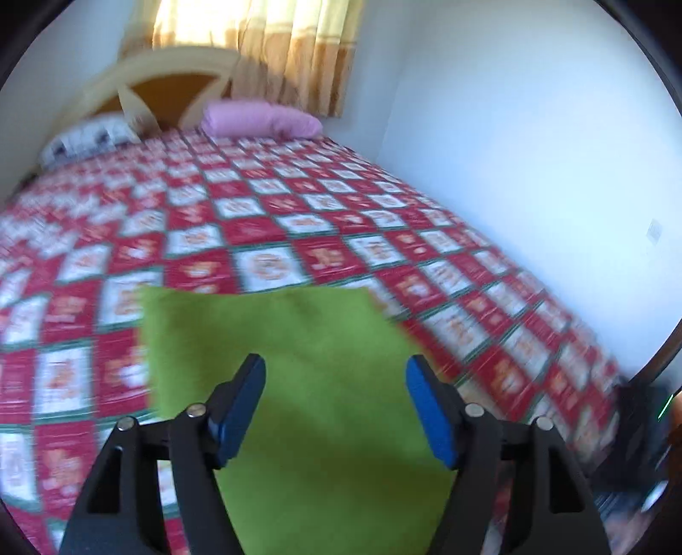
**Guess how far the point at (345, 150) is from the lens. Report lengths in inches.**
43.7 in

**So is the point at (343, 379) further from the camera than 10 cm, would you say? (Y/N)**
Y

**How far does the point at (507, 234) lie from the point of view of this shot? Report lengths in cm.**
117.4 cm

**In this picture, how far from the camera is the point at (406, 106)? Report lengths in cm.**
156.4 cm

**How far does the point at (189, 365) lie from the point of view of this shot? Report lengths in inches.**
6.7 in

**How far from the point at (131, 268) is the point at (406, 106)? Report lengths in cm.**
206.3 cm

